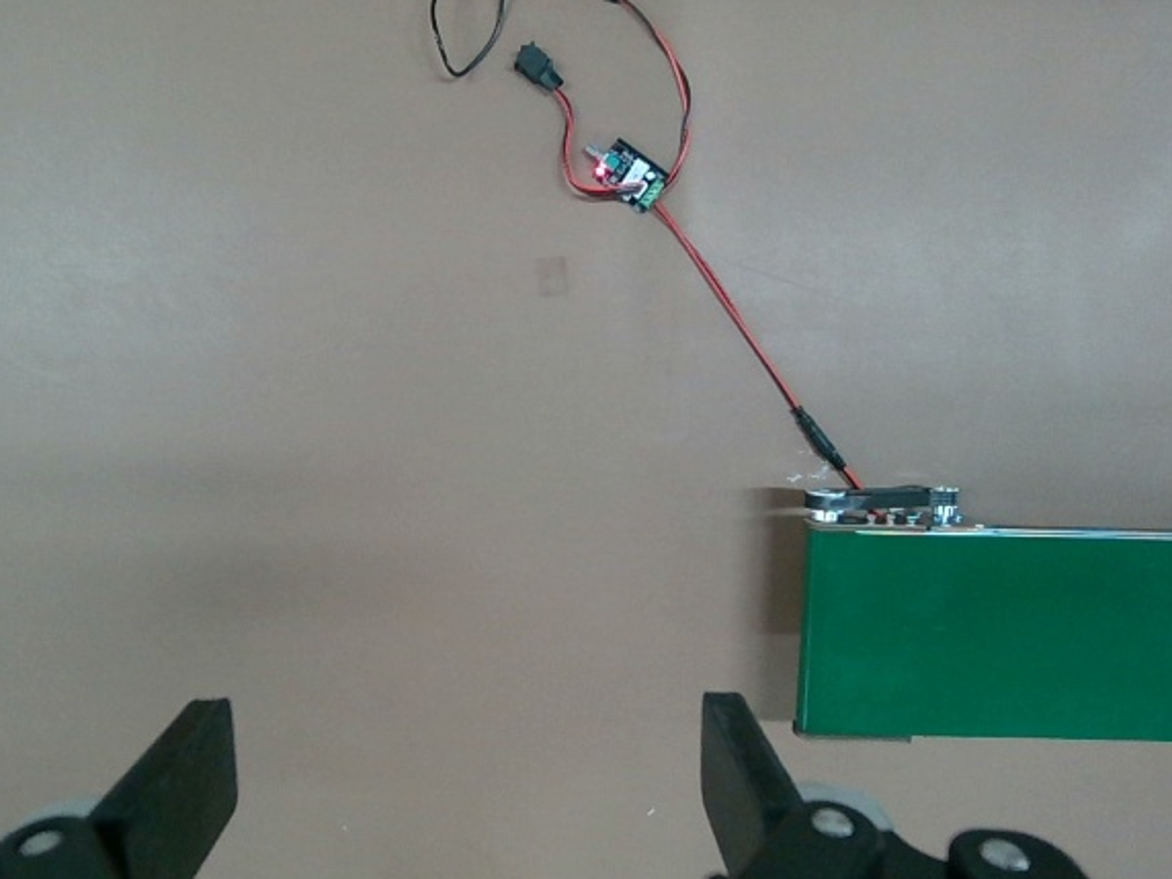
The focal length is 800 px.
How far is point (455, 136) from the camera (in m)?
0.597
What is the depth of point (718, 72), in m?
0.593
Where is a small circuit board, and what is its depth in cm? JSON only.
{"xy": [619, 169], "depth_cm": 59.1}
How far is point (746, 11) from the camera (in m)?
0.590
